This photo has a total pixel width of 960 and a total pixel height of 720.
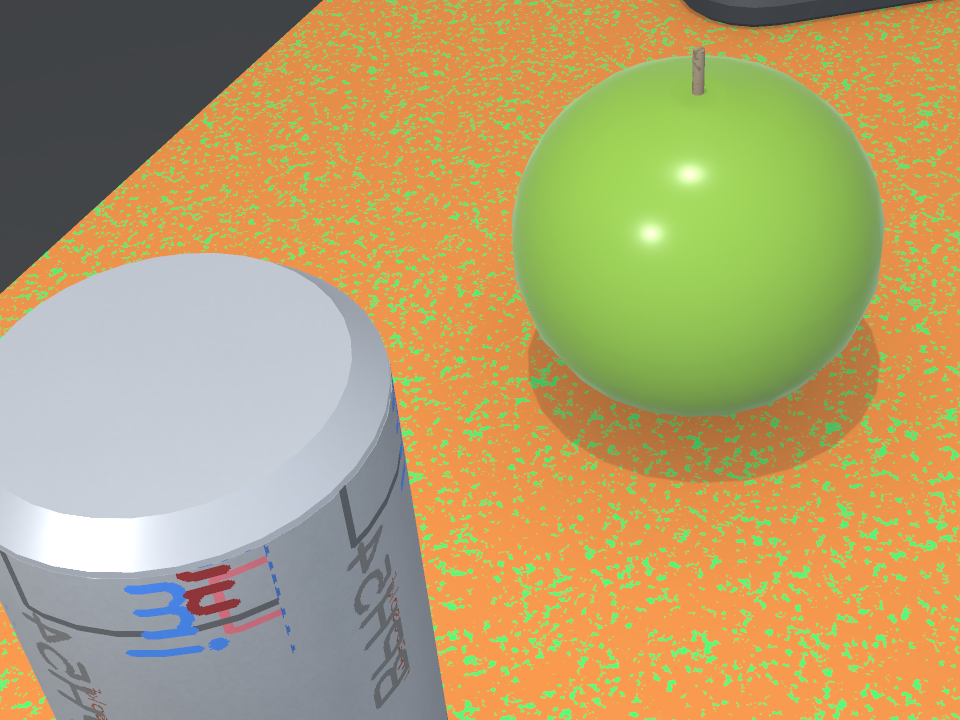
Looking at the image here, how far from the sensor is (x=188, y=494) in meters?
0.160

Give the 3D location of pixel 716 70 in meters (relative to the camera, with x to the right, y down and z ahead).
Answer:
(0.051, -0.062, 0.321)

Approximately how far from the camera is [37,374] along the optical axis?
0.578 feet

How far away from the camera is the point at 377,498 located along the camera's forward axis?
6.86 inches

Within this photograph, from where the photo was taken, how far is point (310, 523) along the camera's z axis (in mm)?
164

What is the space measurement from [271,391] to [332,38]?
0.340 m

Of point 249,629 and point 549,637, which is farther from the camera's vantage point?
point 549,637

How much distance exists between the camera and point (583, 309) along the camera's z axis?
0.313m

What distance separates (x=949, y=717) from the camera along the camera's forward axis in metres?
0.286

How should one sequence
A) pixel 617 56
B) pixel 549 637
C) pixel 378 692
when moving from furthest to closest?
1. pixel 617 56
2. pixel 549 637
3. pixel 378 692

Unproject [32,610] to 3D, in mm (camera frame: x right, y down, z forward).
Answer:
(-51, 28, 169)

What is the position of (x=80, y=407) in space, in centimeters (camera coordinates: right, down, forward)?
(-4.6, 0.5, 17.1)

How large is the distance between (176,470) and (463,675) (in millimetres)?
151

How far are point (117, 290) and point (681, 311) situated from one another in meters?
0.144

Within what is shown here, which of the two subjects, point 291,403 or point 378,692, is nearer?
point 291,403

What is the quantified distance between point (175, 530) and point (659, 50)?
1.129 feet

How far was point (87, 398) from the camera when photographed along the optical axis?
173mm

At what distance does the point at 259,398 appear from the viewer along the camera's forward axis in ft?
0.558

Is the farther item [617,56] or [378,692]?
[617,56]

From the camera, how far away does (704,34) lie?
475 mm

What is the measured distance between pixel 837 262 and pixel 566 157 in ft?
0.198

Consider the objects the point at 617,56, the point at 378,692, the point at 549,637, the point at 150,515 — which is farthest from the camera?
the point at 617,56

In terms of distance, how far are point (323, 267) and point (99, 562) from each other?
0.249 meters
